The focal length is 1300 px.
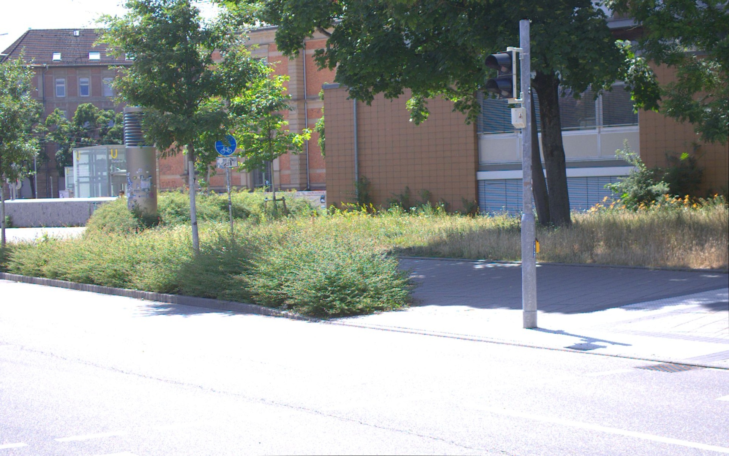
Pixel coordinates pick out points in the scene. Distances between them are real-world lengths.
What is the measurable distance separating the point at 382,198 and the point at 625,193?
33.1ft

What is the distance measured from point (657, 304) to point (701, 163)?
20982mm

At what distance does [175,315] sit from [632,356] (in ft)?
25.5

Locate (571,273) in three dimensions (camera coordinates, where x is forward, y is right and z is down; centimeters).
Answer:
(2136, 344, 82)

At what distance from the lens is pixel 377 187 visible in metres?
44.4

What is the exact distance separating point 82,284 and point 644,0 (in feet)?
38.0

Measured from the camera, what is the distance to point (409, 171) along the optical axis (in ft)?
143

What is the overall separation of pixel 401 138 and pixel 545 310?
28.9 metres

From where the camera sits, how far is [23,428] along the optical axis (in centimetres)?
911

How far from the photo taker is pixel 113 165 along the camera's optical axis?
74133 mm

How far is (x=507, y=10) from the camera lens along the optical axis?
2318 centimetres

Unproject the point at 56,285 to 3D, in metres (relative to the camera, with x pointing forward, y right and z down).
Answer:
(26.03, -6.11, 1.23)

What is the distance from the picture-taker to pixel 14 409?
9943 millimetres

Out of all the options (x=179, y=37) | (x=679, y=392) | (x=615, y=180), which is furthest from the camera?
(x=615, y=180)

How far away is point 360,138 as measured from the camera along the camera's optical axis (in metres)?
44.8

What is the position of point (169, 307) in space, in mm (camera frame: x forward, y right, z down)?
(20013, -2961, 1284)

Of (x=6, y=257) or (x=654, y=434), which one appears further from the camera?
(x=6, y=257)

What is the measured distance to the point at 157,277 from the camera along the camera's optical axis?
22.0 metres

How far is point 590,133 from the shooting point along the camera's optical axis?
1545 inches

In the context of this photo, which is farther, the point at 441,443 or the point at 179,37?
the point at 179,37

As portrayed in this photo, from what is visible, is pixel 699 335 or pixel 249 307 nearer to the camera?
pixel 699 335

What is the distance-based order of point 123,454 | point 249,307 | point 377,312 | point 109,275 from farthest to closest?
point 109,275
point 249,307
point 377,312
point 123,454

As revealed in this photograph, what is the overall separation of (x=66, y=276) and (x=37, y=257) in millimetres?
2150
